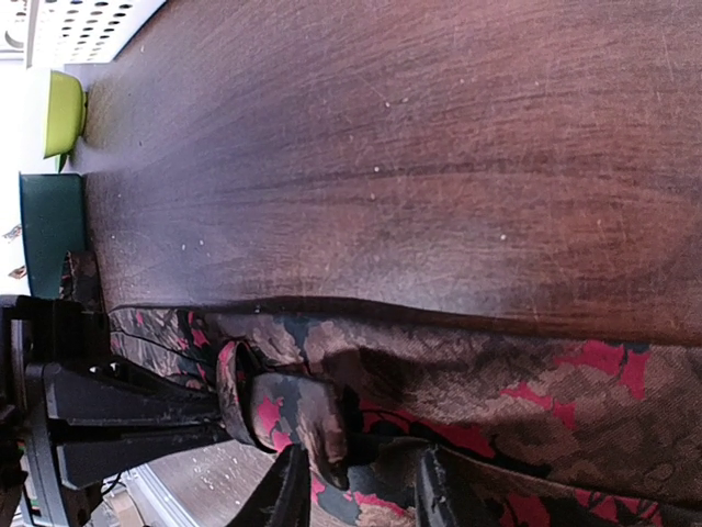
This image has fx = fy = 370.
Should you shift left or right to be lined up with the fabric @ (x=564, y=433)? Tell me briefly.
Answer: In the photo, the fabric @ (x=564, y=433) is found to the right of the gripper.
